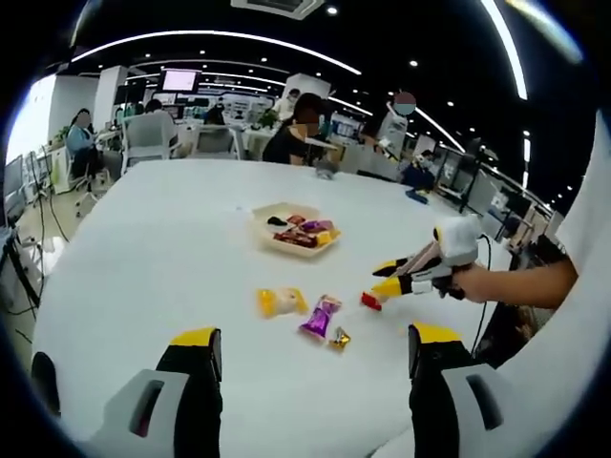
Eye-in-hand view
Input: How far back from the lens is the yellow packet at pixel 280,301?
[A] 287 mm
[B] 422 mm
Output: A
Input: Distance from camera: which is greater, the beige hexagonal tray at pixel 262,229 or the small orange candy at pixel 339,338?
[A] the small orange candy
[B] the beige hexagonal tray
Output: B
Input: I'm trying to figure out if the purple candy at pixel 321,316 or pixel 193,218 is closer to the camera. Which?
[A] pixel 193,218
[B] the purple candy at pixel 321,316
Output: B
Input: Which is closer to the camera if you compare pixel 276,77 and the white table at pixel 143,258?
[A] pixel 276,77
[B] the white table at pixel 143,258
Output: B
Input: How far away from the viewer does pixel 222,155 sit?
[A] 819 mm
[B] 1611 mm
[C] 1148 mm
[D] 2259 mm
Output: B
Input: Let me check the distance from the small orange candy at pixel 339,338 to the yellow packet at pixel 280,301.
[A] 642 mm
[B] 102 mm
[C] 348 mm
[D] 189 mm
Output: B
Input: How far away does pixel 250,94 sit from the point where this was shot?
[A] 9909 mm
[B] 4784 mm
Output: B
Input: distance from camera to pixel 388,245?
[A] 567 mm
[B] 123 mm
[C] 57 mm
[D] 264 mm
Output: A
